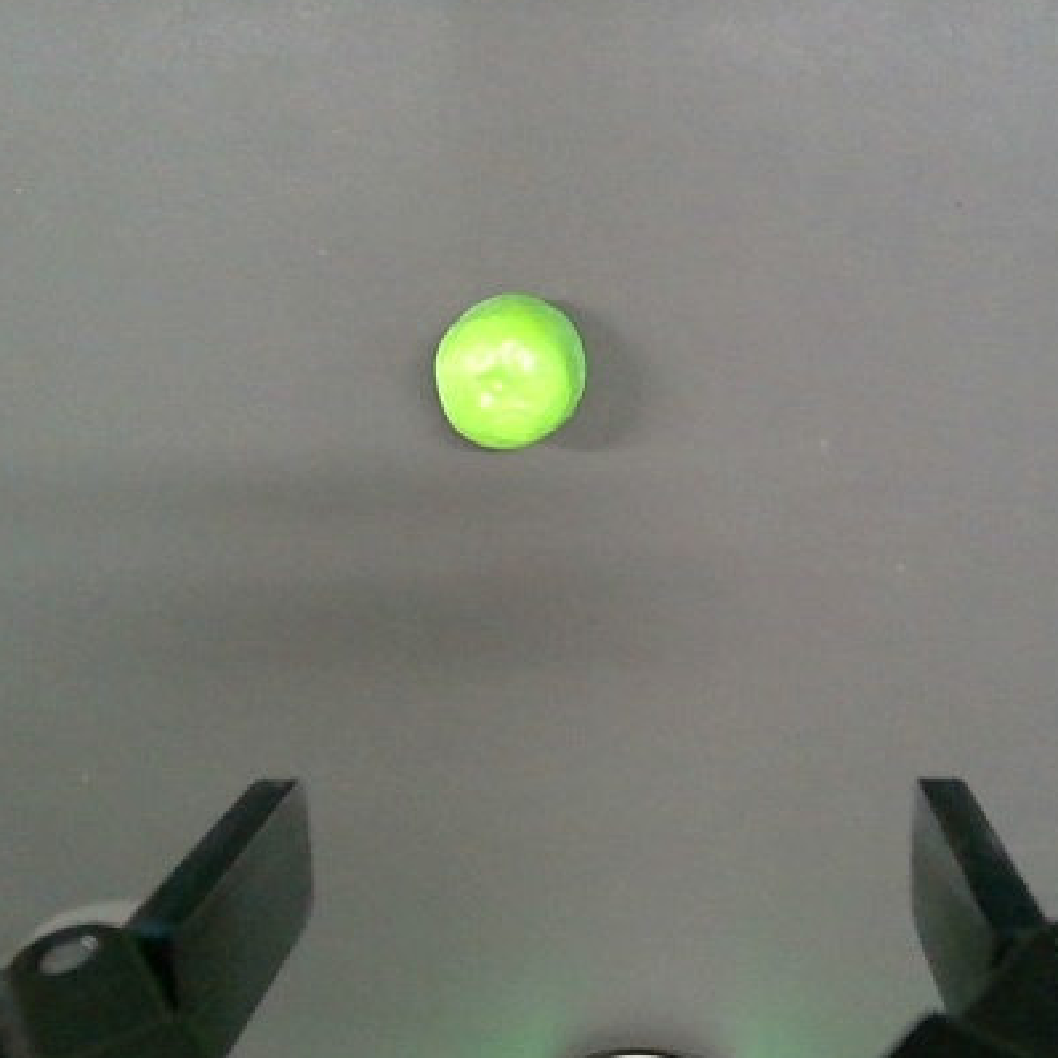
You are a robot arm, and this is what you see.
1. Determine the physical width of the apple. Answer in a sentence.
Width-wise, the apple comes in at 8.0 cm.
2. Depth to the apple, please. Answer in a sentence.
The range from the camera to the apple is 49.4 cm.
